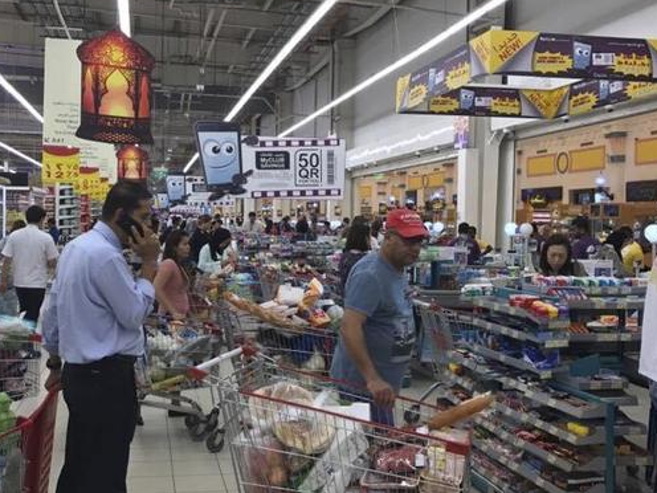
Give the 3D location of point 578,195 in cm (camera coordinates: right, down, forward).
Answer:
(435, -89, 1330)

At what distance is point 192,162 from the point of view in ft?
139

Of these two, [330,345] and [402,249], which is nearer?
[402,249]

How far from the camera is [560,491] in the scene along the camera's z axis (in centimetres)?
381

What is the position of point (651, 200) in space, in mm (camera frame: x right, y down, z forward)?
(4874, -691, 11591)

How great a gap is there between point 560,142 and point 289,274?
7.03 metres

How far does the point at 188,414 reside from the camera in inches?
223

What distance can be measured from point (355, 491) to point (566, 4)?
12.1m

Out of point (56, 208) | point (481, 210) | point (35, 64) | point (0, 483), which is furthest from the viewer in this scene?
point (35, 64)

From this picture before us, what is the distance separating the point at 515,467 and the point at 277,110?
30332 mm

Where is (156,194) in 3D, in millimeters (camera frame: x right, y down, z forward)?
(-9872, -3010, 42539)

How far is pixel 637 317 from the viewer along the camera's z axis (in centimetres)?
433

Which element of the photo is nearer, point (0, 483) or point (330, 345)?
point (0, 483)

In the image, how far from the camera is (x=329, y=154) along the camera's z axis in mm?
12623

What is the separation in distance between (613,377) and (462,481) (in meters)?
1.72

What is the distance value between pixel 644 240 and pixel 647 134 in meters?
2.13

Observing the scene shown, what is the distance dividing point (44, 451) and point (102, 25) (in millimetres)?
20272

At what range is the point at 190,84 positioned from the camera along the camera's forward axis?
79.7 ft

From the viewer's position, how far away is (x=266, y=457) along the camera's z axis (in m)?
2.84

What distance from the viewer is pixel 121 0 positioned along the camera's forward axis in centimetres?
1047

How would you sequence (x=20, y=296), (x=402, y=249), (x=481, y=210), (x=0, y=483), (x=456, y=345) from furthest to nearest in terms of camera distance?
(x=481, y=210)
(x=20, y=296)
(x=456, y=345)
(x=402, y=249)
(x=0, y=483)

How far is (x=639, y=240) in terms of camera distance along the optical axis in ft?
34.4
